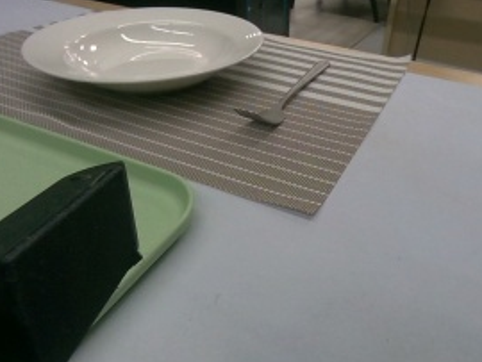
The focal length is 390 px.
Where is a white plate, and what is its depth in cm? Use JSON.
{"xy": [141, 50], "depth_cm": 40.8}
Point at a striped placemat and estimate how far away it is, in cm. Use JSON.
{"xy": [179, 131], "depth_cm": 29.9}
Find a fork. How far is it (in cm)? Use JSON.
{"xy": [270, 115], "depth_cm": 32.0}
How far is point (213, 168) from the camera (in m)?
0.26
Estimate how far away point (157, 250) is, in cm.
18.8
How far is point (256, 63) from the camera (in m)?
0.42
